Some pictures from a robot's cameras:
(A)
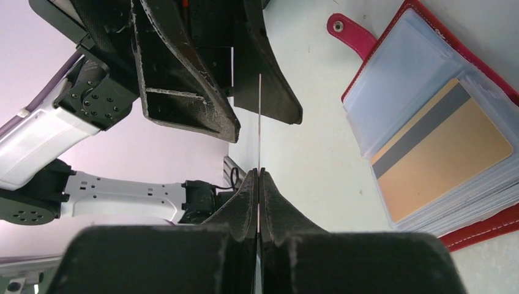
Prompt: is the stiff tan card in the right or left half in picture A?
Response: right

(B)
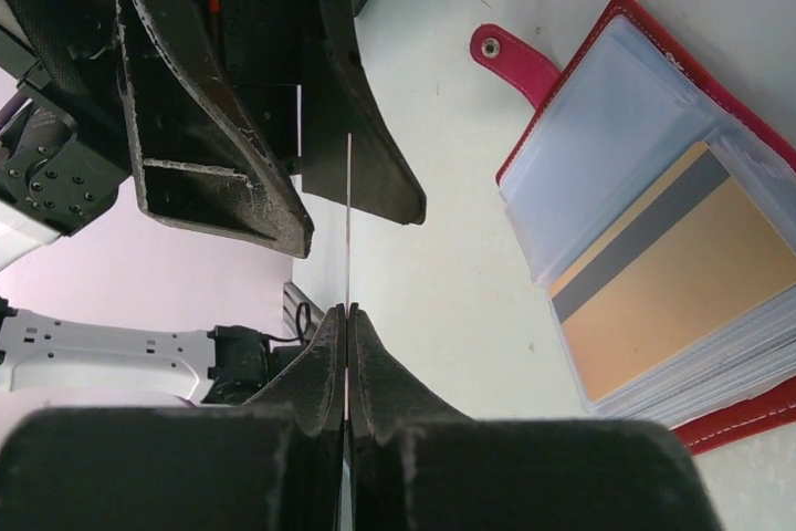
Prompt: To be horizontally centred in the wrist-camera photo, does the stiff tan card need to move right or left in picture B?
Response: left

